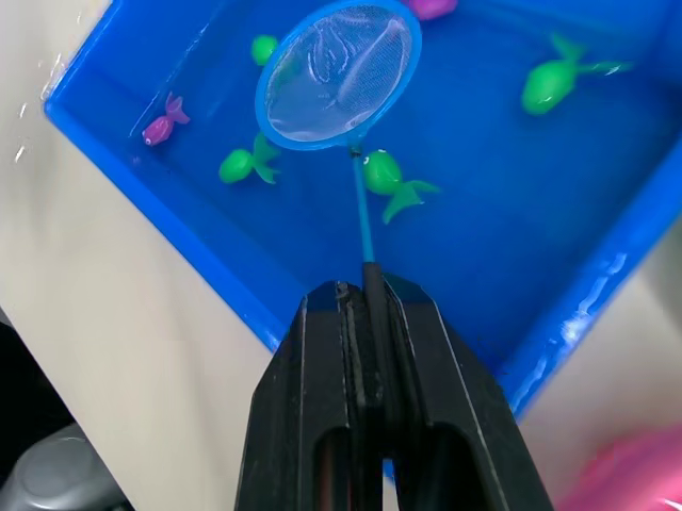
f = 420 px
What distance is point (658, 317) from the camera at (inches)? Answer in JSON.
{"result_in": 6.3}

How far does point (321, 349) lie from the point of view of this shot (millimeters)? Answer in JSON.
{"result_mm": 64}

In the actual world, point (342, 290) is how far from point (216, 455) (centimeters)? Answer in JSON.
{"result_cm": 20.6}

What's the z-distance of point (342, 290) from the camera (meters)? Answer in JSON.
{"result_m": 0.081}

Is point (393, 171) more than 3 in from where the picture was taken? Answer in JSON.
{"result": true}

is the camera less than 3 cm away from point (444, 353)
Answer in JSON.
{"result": false}

